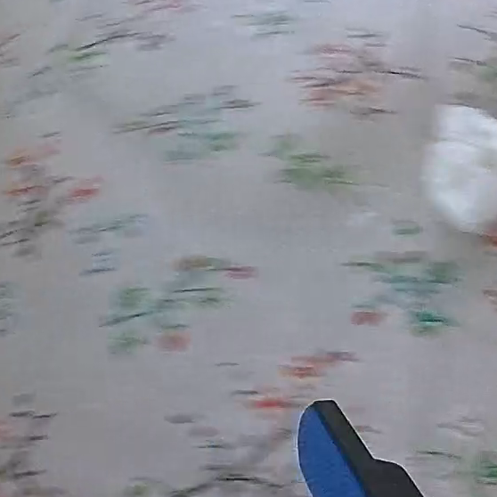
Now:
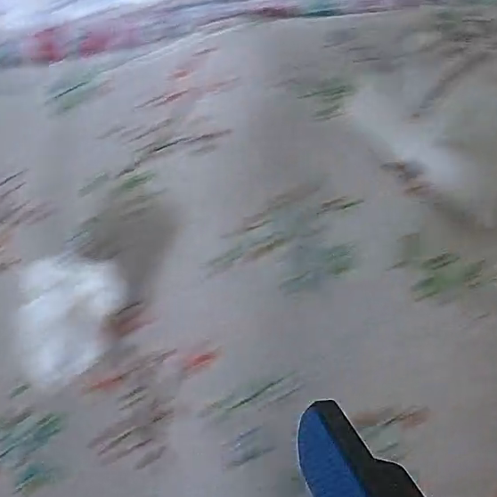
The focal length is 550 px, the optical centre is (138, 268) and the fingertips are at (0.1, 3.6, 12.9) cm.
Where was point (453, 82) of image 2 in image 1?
out of view
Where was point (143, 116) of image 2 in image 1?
[496, 23]
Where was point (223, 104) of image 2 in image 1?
out of view
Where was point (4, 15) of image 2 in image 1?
out of view
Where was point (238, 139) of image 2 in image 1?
out of view
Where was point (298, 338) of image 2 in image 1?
out of view
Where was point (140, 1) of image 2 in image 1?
out of view
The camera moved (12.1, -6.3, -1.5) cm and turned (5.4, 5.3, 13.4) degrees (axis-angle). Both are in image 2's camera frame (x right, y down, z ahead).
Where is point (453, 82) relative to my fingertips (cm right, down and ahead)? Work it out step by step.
Match in image 1: out of view, so can't triangulate
Depth by eye ≈ 17.7 cm
Right of the camera ≈ 12.1 cm
Down from the camera ≈ -7.1 cm
From the fingertips = (right, down, depth) - fingertips = (12.1, -7.1, 17.7) - (0.1, 3.6, 12.9) = (12.0, -10.7, 4.8) cm
Is that point where the fingertips would close? no
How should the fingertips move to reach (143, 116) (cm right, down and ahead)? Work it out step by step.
Match in image 1: (496, 23)
Lens distortion: too large to triangulate
Depth by eye ≈ 24.4 cm
Right of the camera ≈ 0.2 cm
Down from the camera ≈ -6.9 cm
From the fingertips = (right, down, depth) - fingertips = (0.2, -6.9, 24.4) - (0.1, 3.6, 12.9) = (0.1, -10.5, 11.5) cm
Is that point where the fingertips would close? no
